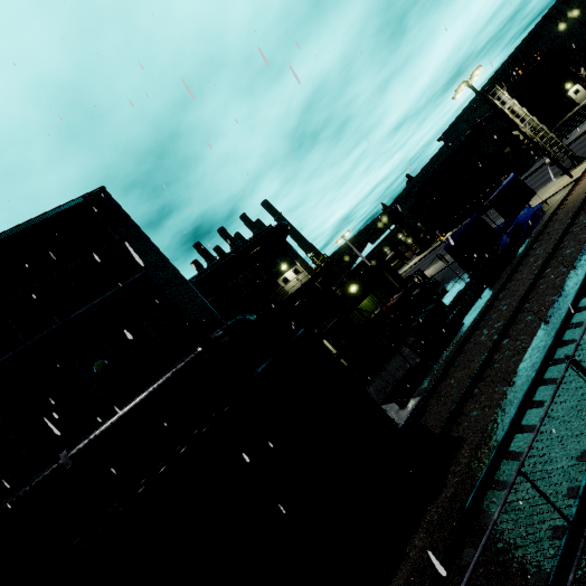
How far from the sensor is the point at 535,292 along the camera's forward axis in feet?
45.6

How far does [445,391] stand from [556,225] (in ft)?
40.8

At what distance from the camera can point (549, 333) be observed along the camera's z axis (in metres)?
10.8

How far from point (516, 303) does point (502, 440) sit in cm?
810

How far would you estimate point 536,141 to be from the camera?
27.3 m

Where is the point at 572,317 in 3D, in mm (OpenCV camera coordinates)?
(7860, 691, 10434)

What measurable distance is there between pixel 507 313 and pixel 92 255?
16.3 meters

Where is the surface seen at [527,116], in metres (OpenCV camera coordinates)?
(17.20, -12.96, 27.15)

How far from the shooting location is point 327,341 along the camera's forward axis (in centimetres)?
2406

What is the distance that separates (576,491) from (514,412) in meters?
2.67

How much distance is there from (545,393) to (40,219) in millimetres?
17217

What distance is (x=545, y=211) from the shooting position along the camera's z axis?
23842 millimetres

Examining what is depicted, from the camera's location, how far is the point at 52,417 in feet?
36.5

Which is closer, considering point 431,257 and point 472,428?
point 472,428

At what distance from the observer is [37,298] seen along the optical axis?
41.0ft

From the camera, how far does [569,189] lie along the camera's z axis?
2214cm

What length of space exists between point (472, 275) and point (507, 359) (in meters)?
14.2

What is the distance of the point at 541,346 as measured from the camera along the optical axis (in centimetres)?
1057

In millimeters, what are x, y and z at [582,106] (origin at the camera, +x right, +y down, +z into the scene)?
(36876, -23787, 47411)
